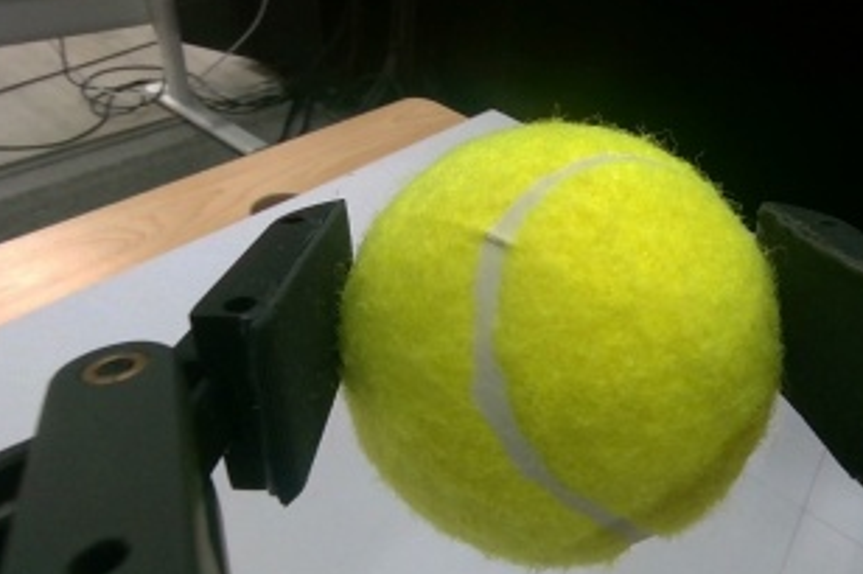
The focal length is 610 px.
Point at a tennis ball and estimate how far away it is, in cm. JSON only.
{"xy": [558, 331], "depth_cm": 7.6}
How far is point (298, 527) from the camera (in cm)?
26.9
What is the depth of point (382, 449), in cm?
9.2
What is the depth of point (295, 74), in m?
1.83
